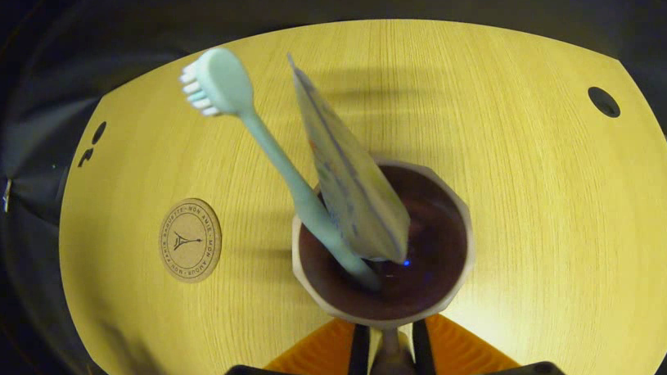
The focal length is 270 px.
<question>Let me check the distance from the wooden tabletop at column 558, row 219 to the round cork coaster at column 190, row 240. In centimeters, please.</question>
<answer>It's about 34.4cm.</answer>
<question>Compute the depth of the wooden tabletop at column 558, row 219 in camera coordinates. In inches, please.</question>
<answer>It's roughly 6.3in from the lens.</answer>
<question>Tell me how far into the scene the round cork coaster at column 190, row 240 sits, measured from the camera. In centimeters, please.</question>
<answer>Its depth is about 23.2cm.</answer>
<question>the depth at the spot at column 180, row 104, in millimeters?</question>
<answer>It's about 315mm away.</answer>
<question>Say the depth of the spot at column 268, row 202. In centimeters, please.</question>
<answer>Close to 22.6cm.</answer>
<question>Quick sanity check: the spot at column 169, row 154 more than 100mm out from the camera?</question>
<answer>yes</answer>
